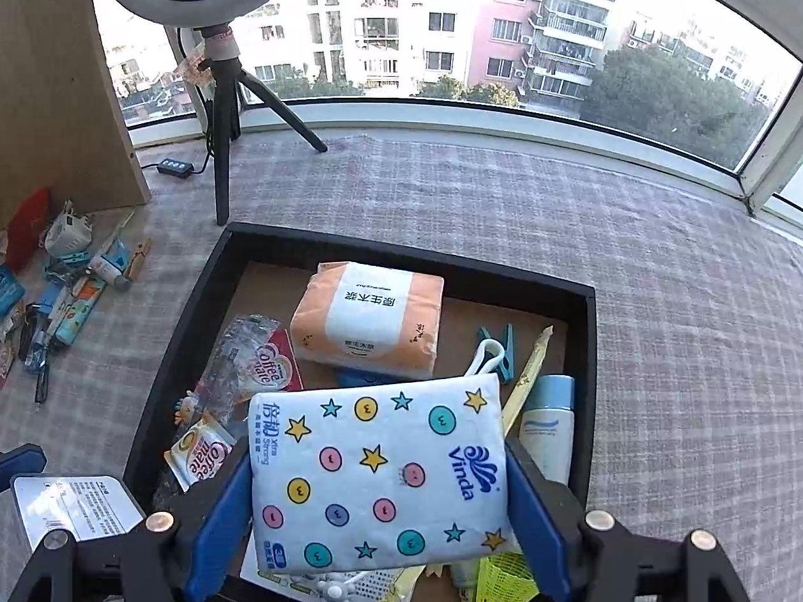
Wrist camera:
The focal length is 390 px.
* **the tray at (174, 358)/the yellow shuttlecock at (496, 592) closer to camera:** yellow shuttlecock
* **the orange tissue pack at (367, 317) real width (centimeters):** 11
* **larger camera distance the tripod at (221, 124) or the sunscreen tube at (551, 423):** tripod
